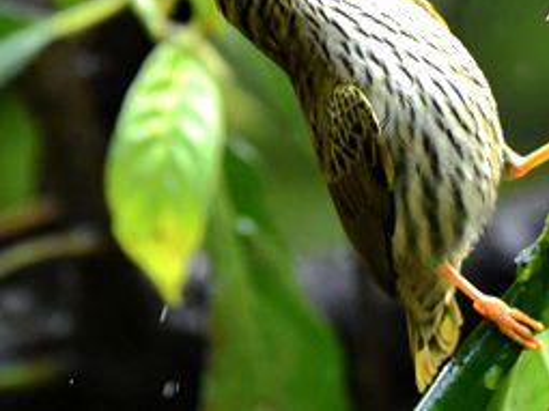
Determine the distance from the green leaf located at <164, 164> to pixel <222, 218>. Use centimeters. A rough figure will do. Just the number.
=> 13
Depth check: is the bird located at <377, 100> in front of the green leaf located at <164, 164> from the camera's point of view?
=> Yep.
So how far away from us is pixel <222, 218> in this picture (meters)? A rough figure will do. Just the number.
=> 0.88
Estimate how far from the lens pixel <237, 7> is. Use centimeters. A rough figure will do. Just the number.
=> 54
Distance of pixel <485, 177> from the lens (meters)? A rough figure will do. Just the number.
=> 0.57
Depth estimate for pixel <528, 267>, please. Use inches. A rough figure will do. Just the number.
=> 19
